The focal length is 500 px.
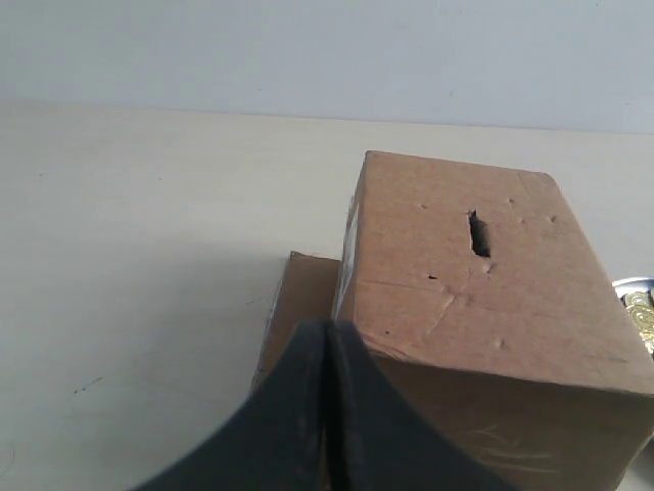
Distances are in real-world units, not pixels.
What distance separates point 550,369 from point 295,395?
0.549ft

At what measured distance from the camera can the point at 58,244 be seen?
16.57 inches

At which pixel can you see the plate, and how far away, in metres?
(629,285), 0.415 metres

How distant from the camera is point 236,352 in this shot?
0.342m

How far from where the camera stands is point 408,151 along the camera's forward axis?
2.041ft

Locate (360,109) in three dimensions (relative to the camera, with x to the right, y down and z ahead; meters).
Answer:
(0.047, -0.153, 0.681)

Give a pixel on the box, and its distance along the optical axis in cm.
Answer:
(491,307), 24.2 cm

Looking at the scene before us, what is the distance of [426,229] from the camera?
0.291 metres

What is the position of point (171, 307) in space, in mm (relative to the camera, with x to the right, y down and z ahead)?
(-113, 62, 372)

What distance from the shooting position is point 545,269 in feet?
0.886

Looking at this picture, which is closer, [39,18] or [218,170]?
[218,170]

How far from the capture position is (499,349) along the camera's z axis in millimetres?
220

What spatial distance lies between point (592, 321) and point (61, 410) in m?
0.293

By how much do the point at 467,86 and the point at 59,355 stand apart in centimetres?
56.5

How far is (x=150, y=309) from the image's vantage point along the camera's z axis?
36.8 centimetres

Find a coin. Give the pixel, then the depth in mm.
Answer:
(641,307), 401 mm

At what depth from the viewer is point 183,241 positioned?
436 mm

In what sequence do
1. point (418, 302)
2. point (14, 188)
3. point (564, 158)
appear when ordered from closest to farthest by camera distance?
point (418, 302), point (14, 188), point (564, 158)

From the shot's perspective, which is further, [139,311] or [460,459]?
[139,311]

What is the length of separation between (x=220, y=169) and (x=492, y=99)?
38.4cm
